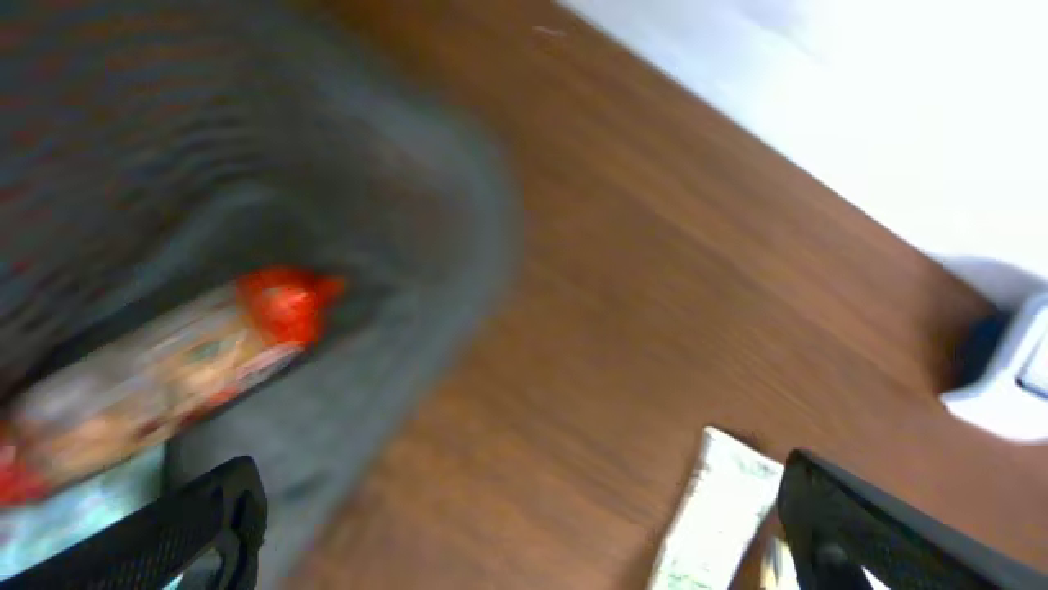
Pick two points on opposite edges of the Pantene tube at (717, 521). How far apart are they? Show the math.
Physical size ≈ 7.6 cm
Opposite edges: (678, 507), (753, 534)
Size in the image = sqrt((753 - 678)^2 + (534 - 507)^2) = 80 px
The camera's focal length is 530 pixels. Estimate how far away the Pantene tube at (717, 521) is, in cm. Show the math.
Depth = focal length * physical size / size in the image = 530 * 7.6 / 80 = 50.4 cm
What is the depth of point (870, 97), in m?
0.49
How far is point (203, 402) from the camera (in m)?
0.41
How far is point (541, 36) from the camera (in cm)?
59.1
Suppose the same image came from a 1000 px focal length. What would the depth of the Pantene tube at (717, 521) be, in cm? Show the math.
Depth = focal length * physical size / size in the image = 1000 * 7.6 / 80 = 95.0 cm
